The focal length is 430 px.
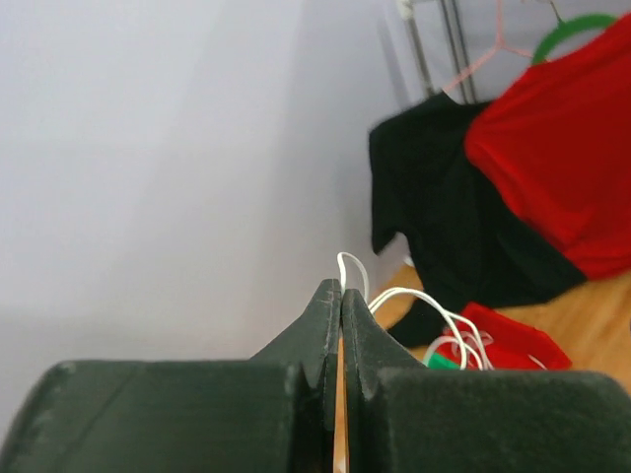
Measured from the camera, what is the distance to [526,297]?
78.3 centimetres

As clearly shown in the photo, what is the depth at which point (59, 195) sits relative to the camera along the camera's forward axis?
570mm

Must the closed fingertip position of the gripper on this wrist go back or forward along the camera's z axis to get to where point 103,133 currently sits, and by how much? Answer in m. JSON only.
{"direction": "forward", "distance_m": 0.431}

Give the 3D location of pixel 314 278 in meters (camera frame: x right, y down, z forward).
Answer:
(-0.002, 0.085, 0.863)

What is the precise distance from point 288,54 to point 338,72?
0.109 meters

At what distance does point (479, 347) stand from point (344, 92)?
1.729 ft

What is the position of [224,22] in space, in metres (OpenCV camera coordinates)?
(-0.133, -0.315, 0.635)

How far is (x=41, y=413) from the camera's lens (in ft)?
0.110

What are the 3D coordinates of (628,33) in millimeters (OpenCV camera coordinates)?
(410, -266, 528)

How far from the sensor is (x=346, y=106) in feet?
2.629

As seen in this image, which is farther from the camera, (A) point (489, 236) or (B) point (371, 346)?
(A) point (489, 236)

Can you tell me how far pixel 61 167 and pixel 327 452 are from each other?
607mm

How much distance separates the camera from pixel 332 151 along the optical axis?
0.809m

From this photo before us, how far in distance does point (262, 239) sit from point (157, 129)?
25.4cm

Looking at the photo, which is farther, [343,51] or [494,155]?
[343,51]

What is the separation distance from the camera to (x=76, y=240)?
59.5 cm

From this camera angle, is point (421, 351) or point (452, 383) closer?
point (452, 383)

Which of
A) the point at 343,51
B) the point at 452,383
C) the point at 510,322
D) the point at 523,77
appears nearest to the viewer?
the point at 452,383

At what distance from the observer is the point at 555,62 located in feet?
1.894

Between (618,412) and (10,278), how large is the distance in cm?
67.1

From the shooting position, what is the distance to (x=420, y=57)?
2.555 ft

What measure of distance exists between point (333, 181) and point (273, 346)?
75.1 centimetres

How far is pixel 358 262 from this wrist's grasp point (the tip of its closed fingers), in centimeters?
72.8

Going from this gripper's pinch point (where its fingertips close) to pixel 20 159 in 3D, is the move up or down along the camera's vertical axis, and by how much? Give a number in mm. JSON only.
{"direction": "up", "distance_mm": 113}

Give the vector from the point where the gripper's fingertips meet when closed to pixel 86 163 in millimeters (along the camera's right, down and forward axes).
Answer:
(-309, -116, 428)

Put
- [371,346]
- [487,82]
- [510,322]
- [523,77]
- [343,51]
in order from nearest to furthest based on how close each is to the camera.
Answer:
[371,346] → [523,77] → [510,322] → [343,51] → [487,82]

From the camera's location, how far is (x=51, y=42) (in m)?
0.524
